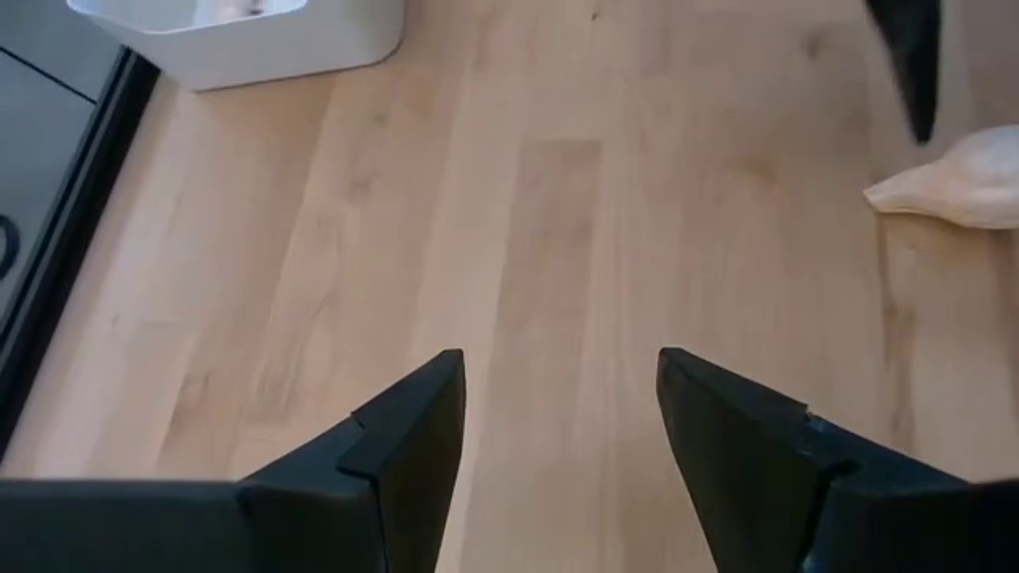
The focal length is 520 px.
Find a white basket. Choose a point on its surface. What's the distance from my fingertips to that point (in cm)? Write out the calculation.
Where the fingertips would meet: pixel (561, 381), depth ≈ 11.0 cm
White basket: pixel (220, 42), depth ≈ 33.2 cm
Ahead = object depth − fingertip depth = 33.2 − 11.0 = 22.2 cm
Right of the fingertips ≈ -20.0 cm
Down from the fingertips ≈ -18.1 cm
Straight-line distance = √(ahead² + right² + down²) = √(22.2² + (-20.0)² + (-18.1)²) = 34.9 cm
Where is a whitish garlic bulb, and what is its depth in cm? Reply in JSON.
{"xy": [960, 190], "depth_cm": 22.9}
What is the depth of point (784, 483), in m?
0.064
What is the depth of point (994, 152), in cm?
21.9
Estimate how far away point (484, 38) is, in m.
0.344
